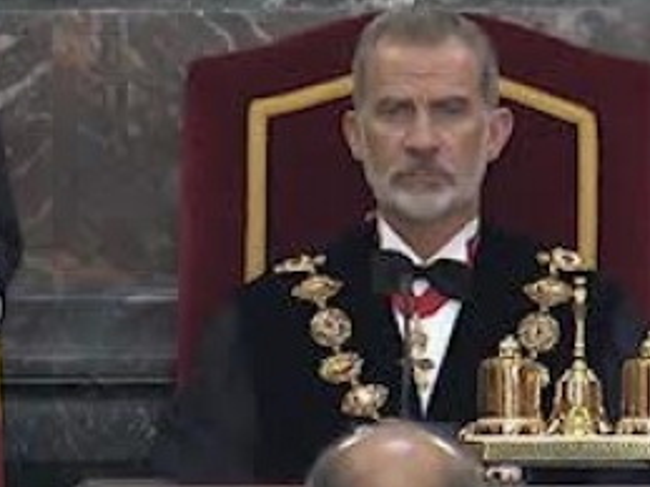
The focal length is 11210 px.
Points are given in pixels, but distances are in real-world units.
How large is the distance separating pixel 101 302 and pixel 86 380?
0.20 m

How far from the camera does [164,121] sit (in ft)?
65.8

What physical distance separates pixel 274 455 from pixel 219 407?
0.39ft

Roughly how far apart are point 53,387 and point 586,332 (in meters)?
2.31

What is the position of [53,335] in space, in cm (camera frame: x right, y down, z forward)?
(-48, 16, 1978)

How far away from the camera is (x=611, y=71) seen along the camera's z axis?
1847 centimetres

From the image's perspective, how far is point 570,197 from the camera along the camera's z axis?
1830 cm

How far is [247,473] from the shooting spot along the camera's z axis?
1749 centimetres

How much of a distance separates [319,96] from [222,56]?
0.71 ft

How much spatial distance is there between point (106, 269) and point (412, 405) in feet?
8.56

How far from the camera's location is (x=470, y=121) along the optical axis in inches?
678

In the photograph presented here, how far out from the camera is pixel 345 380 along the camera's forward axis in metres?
17.6

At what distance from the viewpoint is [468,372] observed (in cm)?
1766

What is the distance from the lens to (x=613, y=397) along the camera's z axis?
684 inches

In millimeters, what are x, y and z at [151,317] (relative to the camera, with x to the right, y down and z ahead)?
(-306, 131, 19814)

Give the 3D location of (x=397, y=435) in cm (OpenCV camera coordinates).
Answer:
(8, 22, 1276)

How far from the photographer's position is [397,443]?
1270cm

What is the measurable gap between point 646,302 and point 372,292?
0.73 meters
